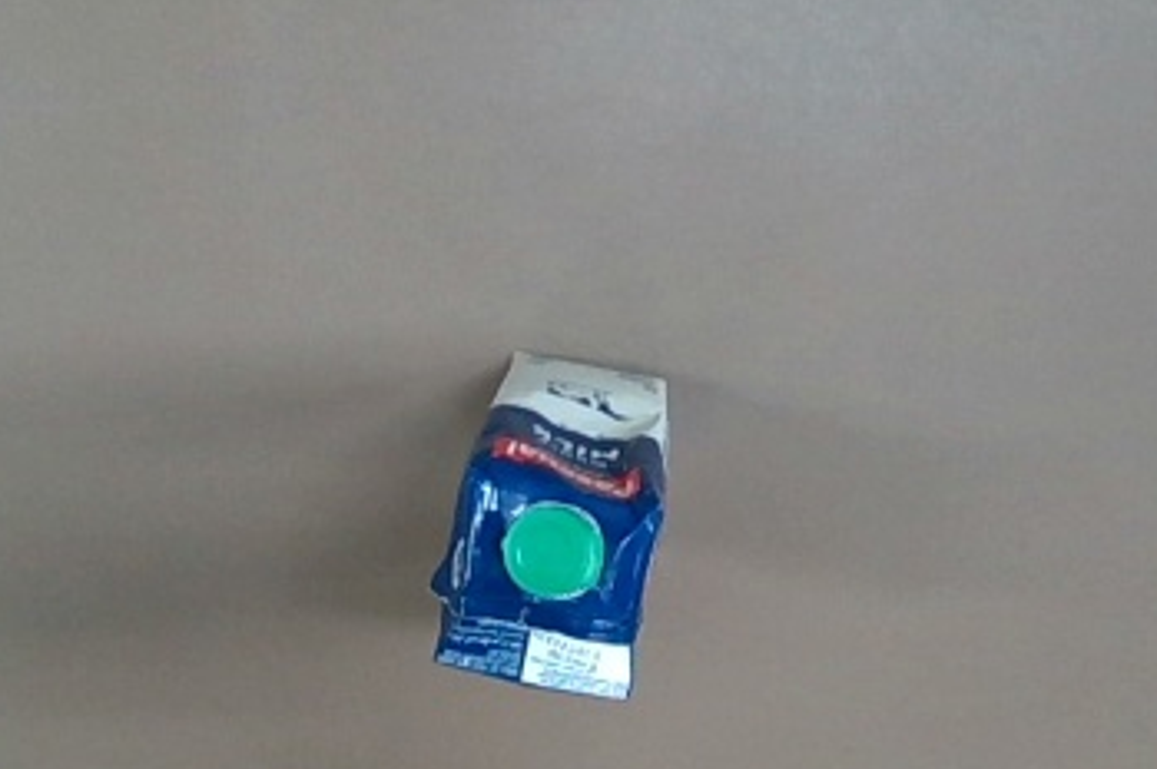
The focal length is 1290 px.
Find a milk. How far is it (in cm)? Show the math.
Pixel: (561, 538)
Edges: (460, 506), (655, 543)
Span in pixels = √((655 - 460)² + (543 - 506)²) = 198 px
Actual span ≈ 6.9 cm
Distance = focal length · actual span / span in pixels = 1290 · 6.9 / 198 = 45.0 cm
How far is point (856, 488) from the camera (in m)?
0.64
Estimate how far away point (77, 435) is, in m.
0.64
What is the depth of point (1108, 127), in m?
0.61
